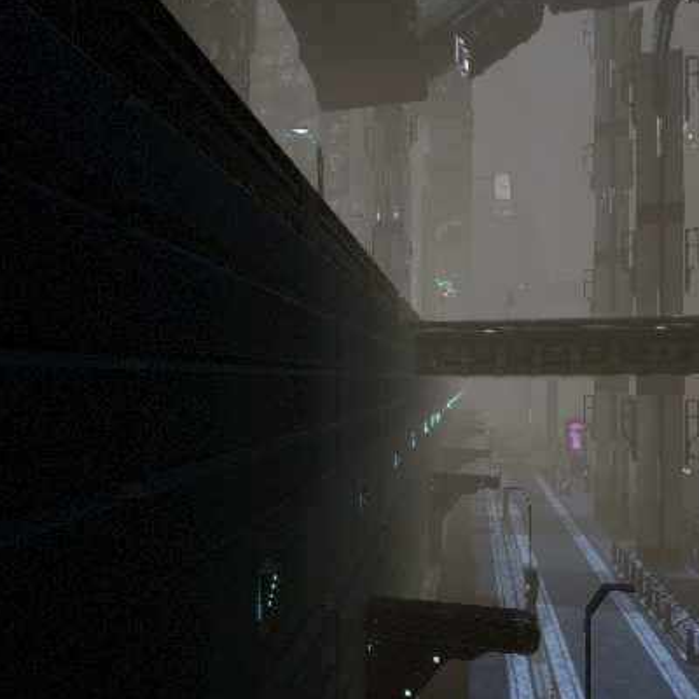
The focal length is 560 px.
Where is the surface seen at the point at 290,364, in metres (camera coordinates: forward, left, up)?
(7.94, 0.84, -0.23)

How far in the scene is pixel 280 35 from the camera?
6897 cm

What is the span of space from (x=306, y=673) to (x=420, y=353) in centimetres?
1572

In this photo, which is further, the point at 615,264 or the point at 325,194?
the point at 325,194

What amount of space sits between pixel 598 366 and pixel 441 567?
14.2 m

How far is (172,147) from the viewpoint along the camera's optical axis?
4.46 metres

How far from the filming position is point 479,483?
28.9 meters

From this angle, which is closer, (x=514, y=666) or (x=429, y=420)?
(x=514, y=666)

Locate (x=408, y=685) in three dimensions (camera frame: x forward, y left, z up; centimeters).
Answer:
(1189, -127, -739)

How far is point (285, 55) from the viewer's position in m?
67.8

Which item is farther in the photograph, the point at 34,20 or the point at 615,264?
the point at 615,264

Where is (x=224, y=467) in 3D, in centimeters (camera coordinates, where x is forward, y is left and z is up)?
(526, 120, -114)

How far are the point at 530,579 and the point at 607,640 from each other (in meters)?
3.49

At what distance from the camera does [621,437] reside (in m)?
39.6

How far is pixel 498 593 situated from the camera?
25589mm

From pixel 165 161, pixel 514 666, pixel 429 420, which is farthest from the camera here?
pixel 429 420

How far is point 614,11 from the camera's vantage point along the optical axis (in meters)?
41.4

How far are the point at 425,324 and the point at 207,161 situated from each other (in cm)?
1692

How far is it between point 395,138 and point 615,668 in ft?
121

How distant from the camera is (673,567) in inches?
1143

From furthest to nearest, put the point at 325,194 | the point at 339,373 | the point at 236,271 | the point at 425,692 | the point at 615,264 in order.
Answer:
the point at 325,194
the point at 615,264
the point at 425,692
the point at 339,373
the point at 236,271

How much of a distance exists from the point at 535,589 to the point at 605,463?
69.9 ft

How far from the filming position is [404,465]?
21.2m
